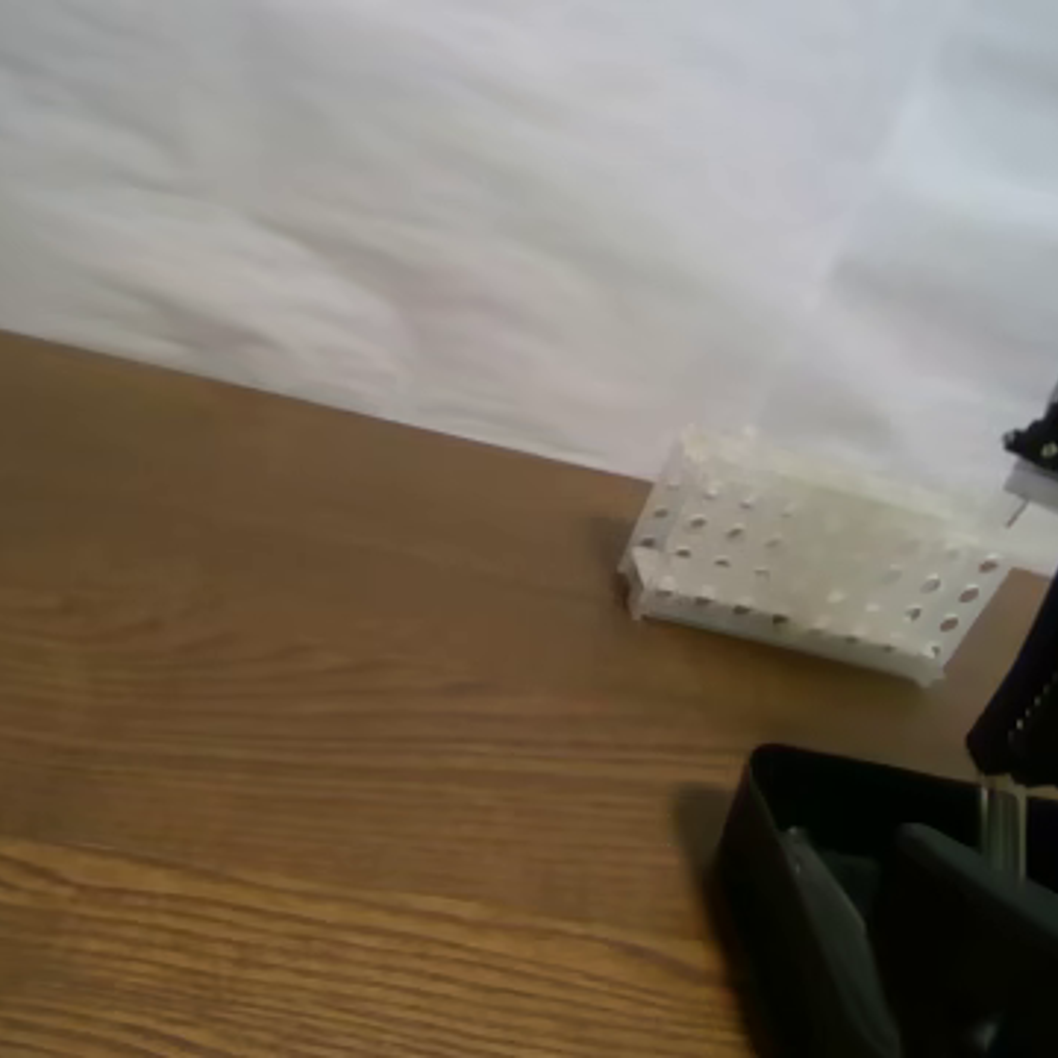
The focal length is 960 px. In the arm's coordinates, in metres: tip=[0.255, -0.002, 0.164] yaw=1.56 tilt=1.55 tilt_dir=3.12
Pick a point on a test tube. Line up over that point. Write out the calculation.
Test tube: pixel (1000, 824)
Where the gripper would land: below the image
Offset right in the image ≈ 0.250 m
Offset up in the image ≈ 0.202 m
Image right, in the arm's axes = (cos(yaw), sin(yaw)) = (cos(1.56), sin(1.56)) = (0.011, 1.000)
Image up, in the arm's axes = (-sin(yaw), cos(yaw)) = (-1.000, 0.011)
Move = offset right * image right + offset up * image up = 0.250 * (0.011, 1.000) + 0.202 * (-1.000, 0.011) = (-0.199, 0.252) m
Target = tip + move = (0.255, -0.002) + (-0.199, 0.252) = (0.056, 0.250) m
Length of the move = sqrt((-0.199)^2 + 0.252^2) = 0.321 m
Lined up to begin with (within 0.02 m)? 0.321 >= 0.02, so no
